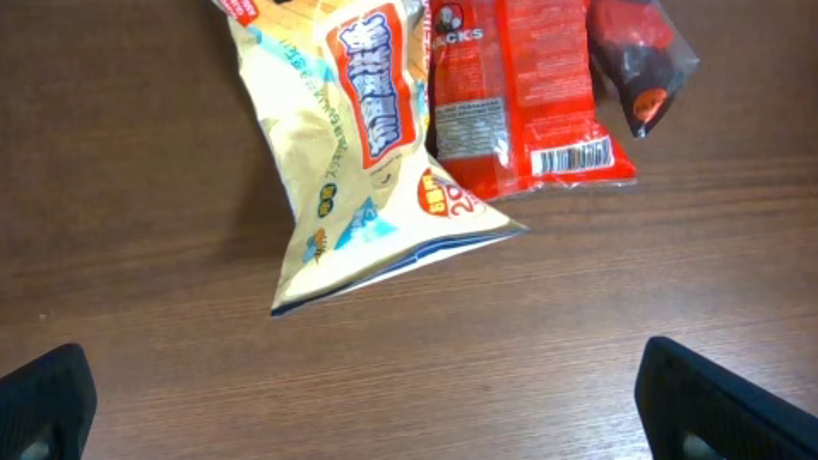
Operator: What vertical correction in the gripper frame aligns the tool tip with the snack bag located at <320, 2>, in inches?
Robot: Up by 1 in.
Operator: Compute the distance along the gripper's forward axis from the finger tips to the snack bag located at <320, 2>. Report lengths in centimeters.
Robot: About 22 cm.
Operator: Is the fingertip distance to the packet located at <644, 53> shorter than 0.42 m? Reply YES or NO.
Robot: YES.
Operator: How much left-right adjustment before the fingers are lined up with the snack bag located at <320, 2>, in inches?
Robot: Left by 1 in.
